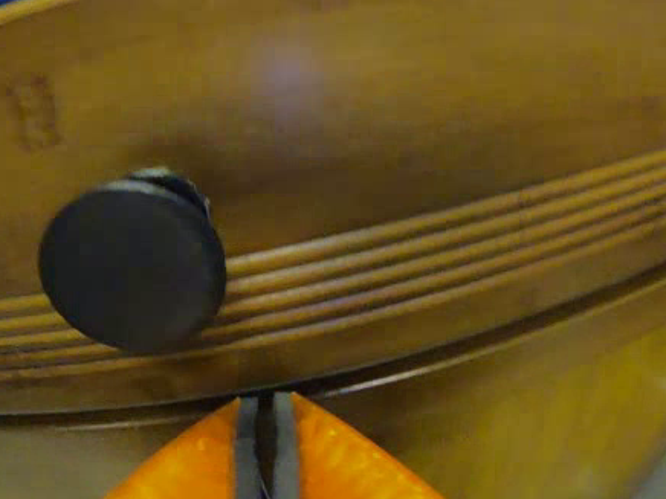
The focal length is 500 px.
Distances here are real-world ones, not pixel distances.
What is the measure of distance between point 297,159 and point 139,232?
53 mm

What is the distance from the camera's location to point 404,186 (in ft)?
0.463

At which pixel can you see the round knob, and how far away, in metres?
[132,261], 0.094 metres

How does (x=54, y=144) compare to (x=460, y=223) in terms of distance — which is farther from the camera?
(x=460, y=223)

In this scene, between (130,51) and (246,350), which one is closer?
(130,51)

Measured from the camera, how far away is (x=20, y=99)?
0.353 ft

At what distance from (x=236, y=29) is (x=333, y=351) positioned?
4.48 inches

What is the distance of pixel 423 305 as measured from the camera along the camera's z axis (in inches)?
6.19

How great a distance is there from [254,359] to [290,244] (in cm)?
4.5

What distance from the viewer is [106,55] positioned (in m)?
0.108

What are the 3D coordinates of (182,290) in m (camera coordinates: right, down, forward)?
(-0.030, 0.010, 0.099)

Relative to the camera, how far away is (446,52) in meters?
0.125

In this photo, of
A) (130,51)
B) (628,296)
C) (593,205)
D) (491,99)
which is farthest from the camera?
(628,296)

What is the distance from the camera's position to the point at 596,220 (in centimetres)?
15.8

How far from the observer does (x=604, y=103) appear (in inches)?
5.57

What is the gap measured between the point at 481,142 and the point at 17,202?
5.36 inches

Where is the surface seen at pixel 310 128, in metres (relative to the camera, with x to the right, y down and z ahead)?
(-0.005, -0.036, 0.128)

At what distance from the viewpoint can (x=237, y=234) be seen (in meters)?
0.138
